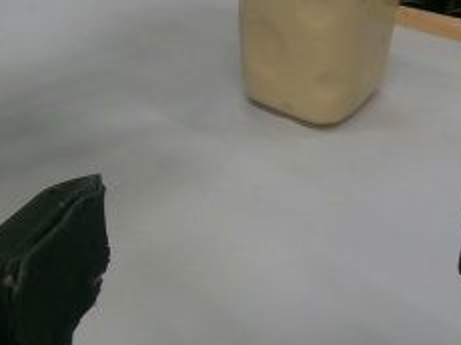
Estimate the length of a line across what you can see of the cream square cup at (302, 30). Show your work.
Actual span ≈ 9.5 cm
Opposite edges: (241, 30), (391, 30)
Apparent span = 391 - 241 = 150 px
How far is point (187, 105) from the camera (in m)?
0.32
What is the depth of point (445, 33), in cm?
43.2
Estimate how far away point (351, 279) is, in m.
0.21
